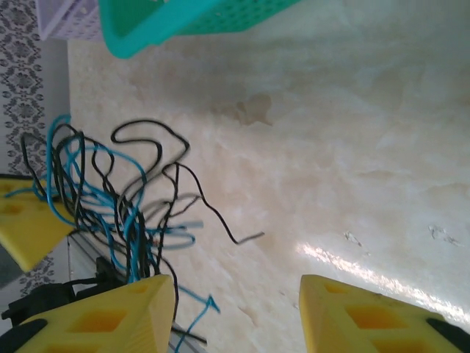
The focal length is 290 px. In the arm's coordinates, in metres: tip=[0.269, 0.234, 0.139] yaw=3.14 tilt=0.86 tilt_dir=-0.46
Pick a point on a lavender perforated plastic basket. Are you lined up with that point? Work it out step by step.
Lavender perforated plastic basket: pixel (62, 18)
Where the gripper would land if it went straight down: (383, 219)
Error right in the image ≈ -0.341 m
Error up in the image ≈ 0.201 m
Image right, in the arm's axes = (cos(yaw), sin(yaw)) = (cos(3.14), sin(3.14)) = (-1.000, 0.002)
Image up, in the arm's axes = (-sin(yaw), cos(yaw)) = (-0.002, -1.000)
Move = error right × image right + error up × image up = -0.341 × (-1.000, 0.002) + 0.201 × (-0.002, -1.000) = (0.341, -0.202) m
Goal = tip + move = (0.269, 0.234) + (0.341, -0.202) = (0.610, 0.032) m
Length of the move = √(0.341² + (-0.202)²) = 0.396 m
Lined up (within 0.02 m)? 0.396 ≥ 0.02, so no
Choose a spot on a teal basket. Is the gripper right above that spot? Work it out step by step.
Teal basket: pixel (121, 21)
Where the gripper would land if it went straight down: (383, 219)
Error right in the image ≈ -0.136 m
Error up in the image ≈ 0.131 m
Image right, in the arm's axes = (cos(yaw), sin(yaw)) = (cos(3.14), sin(3.14)) = (-1.000, 0.002)
Image up, in the arm's axes = (-sin(yaw), cos(yaw)) = (-0.002, -1.000)
Move = error right × image right + error up × image up = -0.136 × (-1.000, 0.002) + 0.131 × (-0.002, -1.000) = (0.136, -0.131) m
Goal = tip + move = (0.269, 0.234) + (0.136, -0.131) = (0.405, 0.103) m
Length of the move = √(0.136² + (-0.131)²) = 0.189 m
Lined up (within 0.02 m)? 0.189 ≥ 0.02, so no
